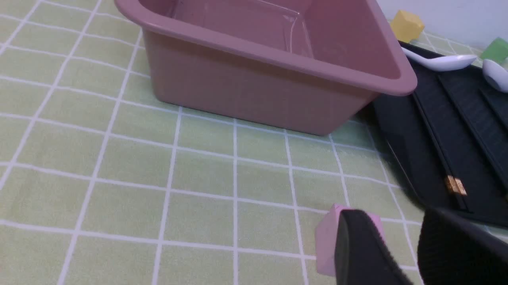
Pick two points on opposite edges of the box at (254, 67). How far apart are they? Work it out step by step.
Actual span ≈ 20.7 cm
Endpoints: (150, 67), (411, 67)
Span in pixels = 411 - 150 = 261 px
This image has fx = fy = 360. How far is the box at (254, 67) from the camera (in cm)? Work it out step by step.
Distance = focal length × actual span / span in pixels = 360 × 20.7 / 261 = 28.6 cm
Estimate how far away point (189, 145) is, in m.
0.28
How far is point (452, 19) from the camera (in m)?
0.61
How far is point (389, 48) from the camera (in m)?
0.31
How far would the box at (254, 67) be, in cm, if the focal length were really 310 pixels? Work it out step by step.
Distance = focal length × actual span / span in pixels = 310 × 20.7 / 261 = 24.6 cm
